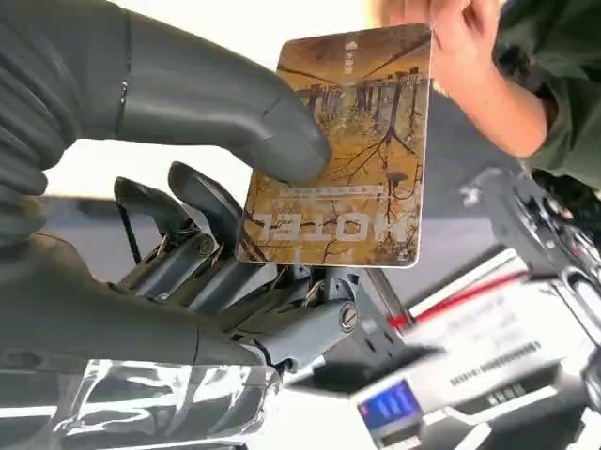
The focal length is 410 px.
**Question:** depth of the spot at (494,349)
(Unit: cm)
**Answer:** 698.4 cm

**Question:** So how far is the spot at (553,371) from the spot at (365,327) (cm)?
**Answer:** 673.4 cm

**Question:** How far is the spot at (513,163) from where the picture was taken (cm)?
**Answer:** 337.0 cm

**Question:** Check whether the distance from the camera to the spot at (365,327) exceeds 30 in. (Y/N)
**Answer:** Y

